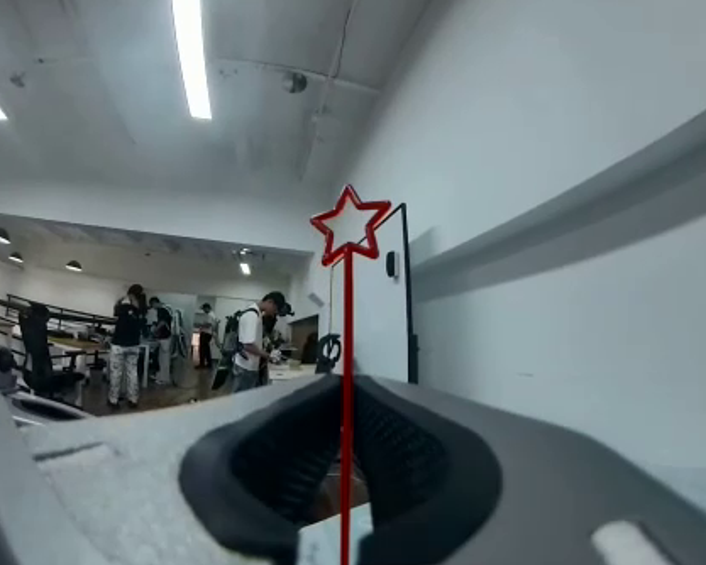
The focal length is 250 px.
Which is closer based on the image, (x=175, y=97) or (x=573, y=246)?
(x=573, y=246)

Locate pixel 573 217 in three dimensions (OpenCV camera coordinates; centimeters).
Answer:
(69.2, -18.5, 64.3)

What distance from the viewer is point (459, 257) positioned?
112.5 cm

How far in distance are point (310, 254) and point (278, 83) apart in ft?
6.616

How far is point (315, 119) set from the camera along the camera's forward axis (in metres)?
2.079

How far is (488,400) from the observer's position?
942 mm

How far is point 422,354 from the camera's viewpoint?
1.418m

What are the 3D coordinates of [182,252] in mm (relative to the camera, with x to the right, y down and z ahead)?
(-3568, -547, 4746)

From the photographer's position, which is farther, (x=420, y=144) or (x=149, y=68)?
(x=149, y=68)

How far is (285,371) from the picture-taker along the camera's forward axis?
254.3cm

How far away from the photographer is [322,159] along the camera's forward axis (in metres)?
2.899

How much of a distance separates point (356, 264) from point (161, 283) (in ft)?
16.026

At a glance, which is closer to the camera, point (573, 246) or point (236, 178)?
point (573, 246)

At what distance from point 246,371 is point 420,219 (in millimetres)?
2375

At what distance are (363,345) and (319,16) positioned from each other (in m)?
2.260

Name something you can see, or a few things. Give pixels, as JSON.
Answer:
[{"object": "star stick", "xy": [347, 325]}]

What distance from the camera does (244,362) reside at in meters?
2.577

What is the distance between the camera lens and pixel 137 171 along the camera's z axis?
100.25 inches
